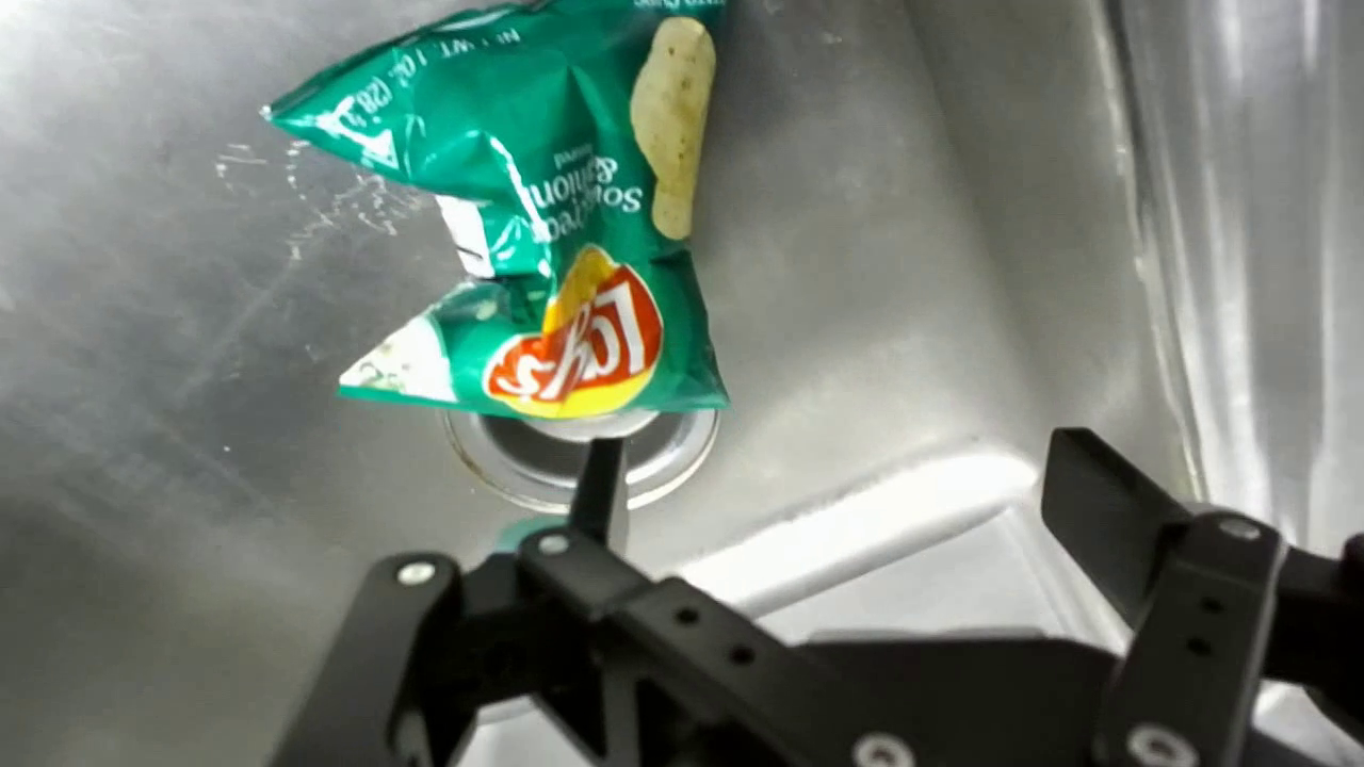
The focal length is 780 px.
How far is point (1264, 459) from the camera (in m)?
0.187
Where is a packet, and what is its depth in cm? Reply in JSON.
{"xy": [523, 108], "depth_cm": 18.1}
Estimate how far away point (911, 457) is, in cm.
34.4
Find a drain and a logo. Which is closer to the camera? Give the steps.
Drain: pixel (523, 454), depth ≈ 35.5 cm
Logo: pixel (570, 371), depth ≈ 21.9 cm
Comparison: 21.9 < 35.5
Closer: logo
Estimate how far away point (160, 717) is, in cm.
34.9
